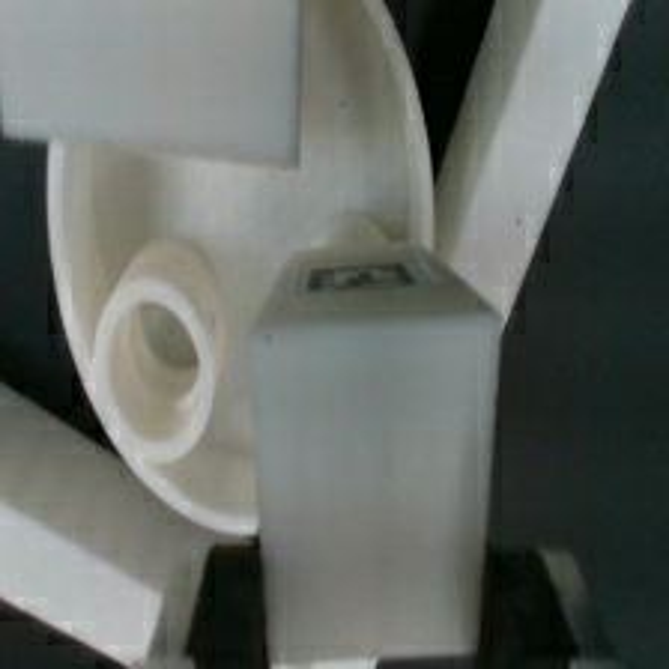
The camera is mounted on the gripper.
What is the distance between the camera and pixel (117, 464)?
6.5 inches.
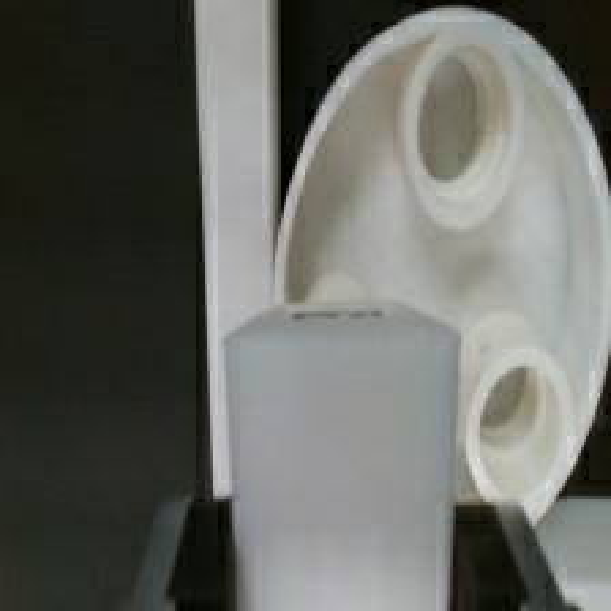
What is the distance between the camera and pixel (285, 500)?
2.8 inches.
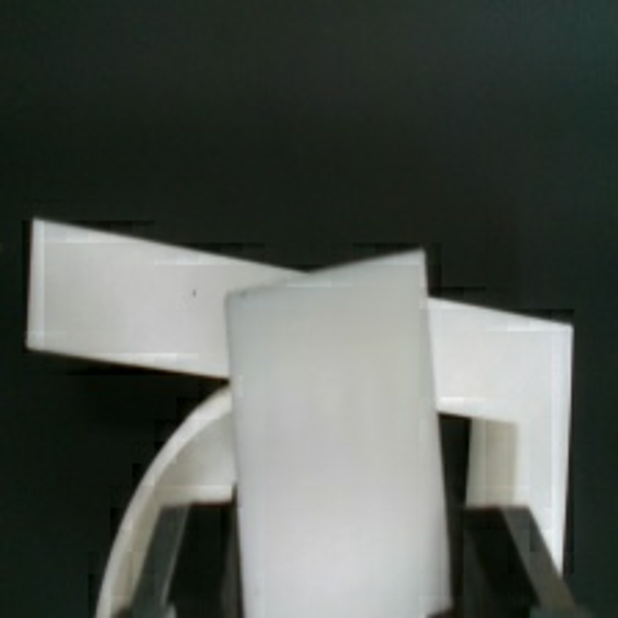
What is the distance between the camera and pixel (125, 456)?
6.1 inches.
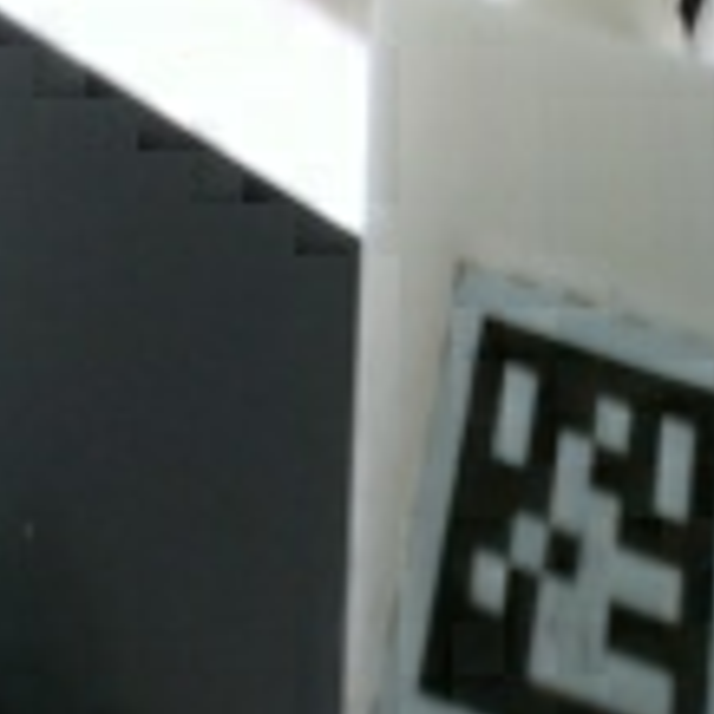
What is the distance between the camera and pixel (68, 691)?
11.1 inches.
